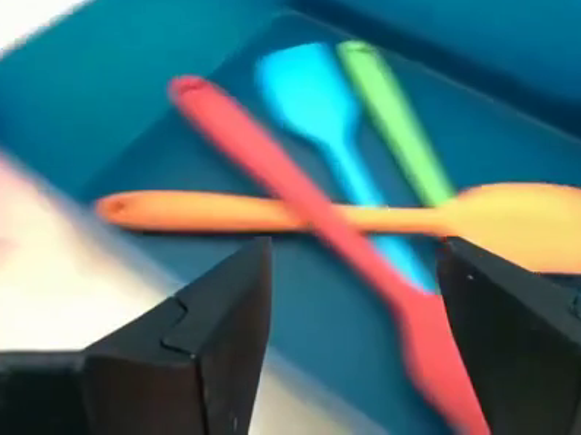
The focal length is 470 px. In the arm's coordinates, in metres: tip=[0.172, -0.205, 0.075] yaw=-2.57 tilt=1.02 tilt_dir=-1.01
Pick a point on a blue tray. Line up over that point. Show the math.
Blue tray: pixel (571, 92)
Spot straight below the gripper: (333, 360)
Gap right in the picture ~ 0.112 m
Gap up in the picture ~ 0.113 m
Picture right, in the arm's axes = (cos(yaw), sin(yaw)) = (cos(-2.57), sin(-2.57)) = (-0.841, -0.541)
Picture up, in the arm's axes = (-sin(yaw), cos(yaw)) = (0.541, -0.841)
Move = gap right * picture right + gap up * picture up = 0.112 * (-0.841, -0.541) + 0.113 * (0.541, -0.841) = (-0.033, -0.156) m
New position = tip + move = (0.172, -0.205) + (-0.033, -0.156) = (0.139, -0.361) m
Distance to move = sqrt((-0.033)**2 + (-0.156)**2) = 0.159 m
Lined up before moving (within 0.02 m)? 0.159 >= 0.02, so no
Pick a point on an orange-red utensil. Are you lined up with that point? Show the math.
Orange-red utensil: pixel (208, 107)
Spot straight below the gripper: (333, 360)
Gap right in the picture ~ -0.057 m
Gap up in the picture ~ 0.104 m
Picture right, in the arm's axes = (cos(yaw), sin(yaw)) = (cos(-2.57), sin(-2.57)) = (-0.841, -0.541)
Picture up, in the arm's axes = (-sin(yaw), cos(yaw)) = (0.541, -0.841)
Move = gap right * picture right + gap up * picture up = -0.057 * (-0.841, -0.541) + 0.104 * (0.541, -0.841) = (0.104, -0.057) m
New position = tip + move = (0.172, -0.205) + (0.104, -0.057) = (0.276, -0.262) m
Distance to move = sqrt(0.104**2 + (-0.057)**2) = 0.119 m
Lined up (within 0.02 m)? 0.119 >= 0.02, so no
